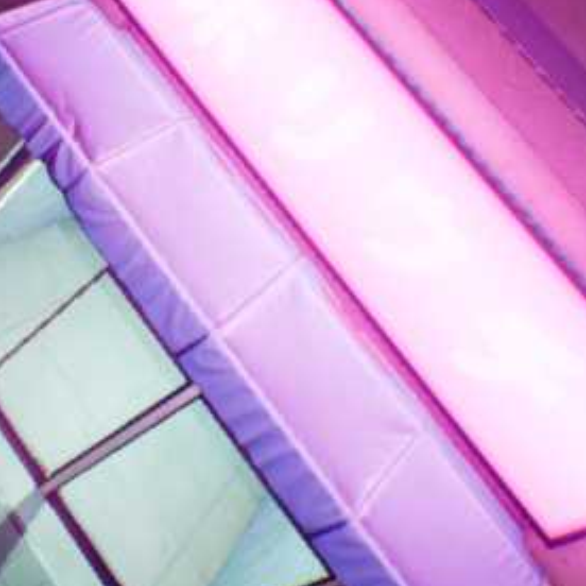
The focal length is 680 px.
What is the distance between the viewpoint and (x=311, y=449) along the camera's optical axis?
4404 mm

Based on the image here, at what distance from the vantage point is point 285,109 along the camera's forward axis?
4.26 metres

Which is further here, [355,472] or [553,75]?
[355,472]

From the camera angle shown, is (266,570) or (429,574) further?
(266,570)

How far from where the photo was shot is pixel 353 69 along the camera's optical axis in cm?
405

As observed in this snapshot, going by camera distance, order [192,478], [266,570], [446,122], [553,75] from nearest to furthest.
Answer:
[553,75] → [446,122] → [266,570] → [192,478]

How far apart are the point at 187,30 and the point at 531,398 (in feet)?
10.1

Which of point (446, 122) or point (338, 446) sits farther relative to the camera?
point (338, 446)

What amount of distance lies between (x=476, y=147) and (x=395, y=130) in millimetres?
627

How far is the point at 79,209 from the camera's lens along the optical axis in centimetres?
422

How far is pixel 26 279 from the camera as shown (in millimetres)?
7844

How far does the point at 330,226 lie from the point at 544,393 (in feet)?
5.03

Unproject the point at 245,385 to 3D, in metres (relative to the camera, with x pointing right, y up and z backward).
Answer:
(-0.31, -0.54, -4.27)

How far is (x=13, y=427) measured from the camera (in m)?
6.62

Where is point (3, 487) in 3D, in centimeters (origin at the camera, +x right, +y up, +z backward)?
(-275, -183, -637)

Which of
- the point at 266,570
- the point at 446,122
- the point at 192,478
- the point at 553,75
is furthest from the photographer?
the point at 192,478

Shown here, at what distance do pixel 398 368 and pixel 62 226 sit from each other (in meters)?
5.48

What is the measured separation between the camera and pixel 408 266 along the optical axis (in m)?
4.38

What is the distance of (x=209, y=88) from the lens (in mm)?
4363

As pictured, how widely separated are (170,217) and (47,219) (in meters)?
4.41

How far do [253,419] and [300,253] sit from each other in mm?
1248

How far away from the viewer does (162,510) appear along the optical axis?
7794mm

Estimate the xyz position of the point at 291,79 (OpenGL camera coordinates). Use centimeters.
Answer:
(-1, 134, -418)
